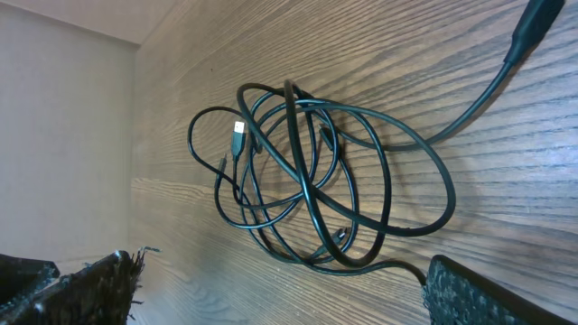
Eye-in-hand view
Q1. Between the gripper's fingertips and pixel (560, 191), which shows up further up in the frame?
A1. Pixel (560, 191) is further up in the frame.

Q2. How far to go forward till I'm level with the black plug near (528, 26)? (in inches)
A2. Something like 3.9 in.

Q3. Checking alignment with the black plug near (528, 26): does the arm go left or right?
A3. Confirmed: right.

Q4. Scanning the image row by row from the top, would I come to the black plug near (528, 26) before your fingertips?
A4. Yes.

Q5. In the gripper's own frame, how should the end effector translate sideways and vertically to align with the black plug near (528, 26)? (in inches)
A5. It's 5.0 in to the right and 2.8 in up in the gripper's frame.

